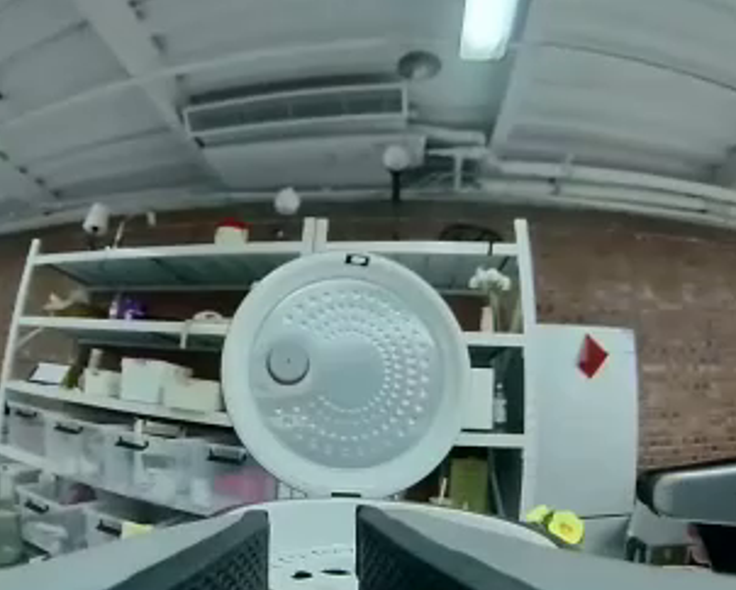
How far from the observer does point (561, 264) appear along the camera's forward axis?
7.463ft

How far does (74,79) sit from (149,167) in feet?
3.150

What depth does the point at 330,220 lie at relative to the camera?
95.66 inches

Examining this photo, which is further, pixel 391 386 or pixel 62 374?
pixel 62 374

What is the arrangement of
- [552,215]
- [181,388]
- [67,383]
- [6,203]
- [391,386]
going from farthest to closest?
[6,203], [552,215], [67,383], [181,388], [391,386]

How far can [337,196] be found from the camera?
2350 mm

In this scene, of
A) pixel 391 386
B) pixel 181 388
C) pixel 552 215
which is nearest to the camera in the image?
pixel 391 386

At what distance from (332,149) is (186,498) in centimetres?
194.3

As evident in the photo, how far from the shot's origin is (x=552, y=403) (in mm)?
1462

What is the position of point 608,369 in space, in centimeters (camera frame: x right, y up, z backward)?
(106.4, -30.5, -149.6)

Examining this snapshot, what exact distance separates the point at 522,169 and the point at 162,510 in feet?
8.569

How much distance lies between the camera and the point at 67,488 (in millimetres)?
1436

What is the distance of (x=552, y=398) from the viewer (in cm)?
146.8

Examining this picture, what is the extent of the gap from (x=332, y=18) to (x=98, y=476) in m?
2.437

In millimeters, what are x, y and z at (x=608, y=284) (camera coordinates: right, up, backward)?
(1545, 90, -2225)

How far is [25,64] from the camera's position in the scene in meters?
1.413

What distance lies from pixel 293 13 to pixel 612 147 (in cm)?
216.4

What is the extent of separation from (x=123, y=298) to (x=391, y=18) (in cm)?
208.5

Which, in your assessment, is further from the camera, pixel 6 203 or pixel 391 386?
pixel 6 203

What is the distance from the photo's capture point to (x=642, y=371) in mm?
2044

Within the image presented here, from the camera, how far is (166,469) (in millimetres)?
1318

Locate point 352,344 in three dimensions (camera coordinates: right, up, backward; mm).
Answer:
(-16, -53, -386)

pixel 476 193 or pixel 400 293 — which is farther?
pixel 476 193
